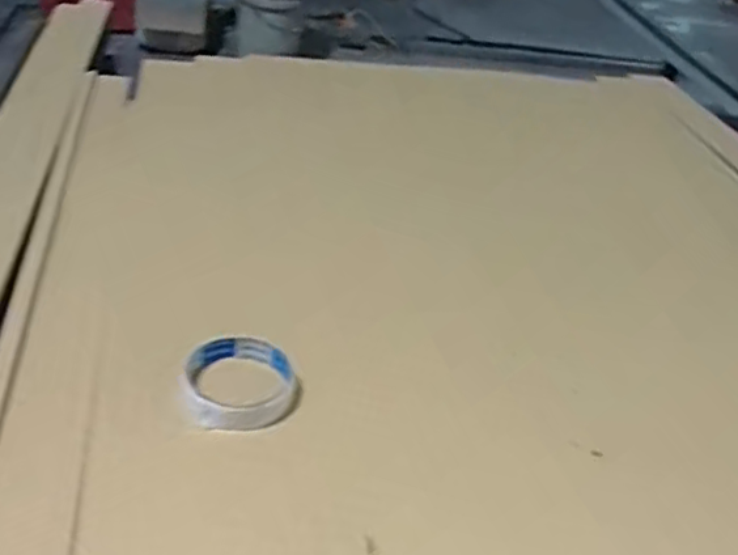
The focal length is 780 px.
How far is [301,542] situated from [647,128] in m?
1.01

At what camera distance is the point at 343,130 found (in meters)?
1.14

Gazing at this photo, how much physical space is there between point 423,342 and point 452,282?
4.41 inches

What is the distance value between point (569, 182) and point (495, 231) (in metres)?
0.14

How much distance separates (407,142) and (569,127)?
278 millimetres

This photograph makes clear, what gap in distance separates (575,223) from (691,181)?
208 mm

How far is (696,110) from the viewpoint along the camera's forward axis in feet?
4.14

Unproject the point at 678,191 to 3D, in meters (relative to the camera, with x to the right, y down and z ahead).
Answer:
(0.521, -0.144, 1.319)

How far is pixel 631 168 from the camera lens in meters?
1.31

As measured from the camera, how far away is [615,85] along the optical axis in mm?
1262

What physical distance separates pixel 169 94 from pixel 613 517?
0.72 m

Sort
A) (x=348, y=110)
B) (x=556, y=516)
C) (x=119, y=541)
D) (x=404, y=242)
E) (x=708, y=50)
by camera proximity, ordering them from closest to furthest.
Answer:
(x=119, y=541) < (x=556, y=516) < (x=348, y=110) < (x=404, y=242) < (x=708, y=50)

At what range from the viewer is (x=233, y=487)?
528mm

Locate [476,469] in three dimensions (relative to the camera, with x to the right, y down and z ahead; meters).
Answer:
(0.087, 0.154, 0.630)

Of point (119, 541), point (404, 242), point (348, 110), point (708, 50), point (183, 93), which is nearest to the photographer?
point (119, 541)

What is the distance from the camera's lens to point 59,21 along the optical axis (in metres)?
1.10

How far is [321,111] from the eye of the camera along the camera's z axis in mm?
1096

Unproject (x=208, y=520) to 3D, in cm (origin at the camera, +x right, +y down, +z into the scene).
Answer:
(-10.3, 15.5, 50.2)

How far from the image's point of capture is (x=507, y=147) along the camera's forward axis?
125.4 centimetres

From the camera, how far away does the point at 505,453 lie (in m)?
0.64

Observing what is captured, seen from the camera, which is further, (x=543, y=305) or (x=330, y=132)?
(x=543, y=305)

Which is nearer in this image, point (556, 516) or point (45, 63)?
point (556, 516)

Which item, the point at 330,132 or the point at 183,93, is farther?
the point at 330,132
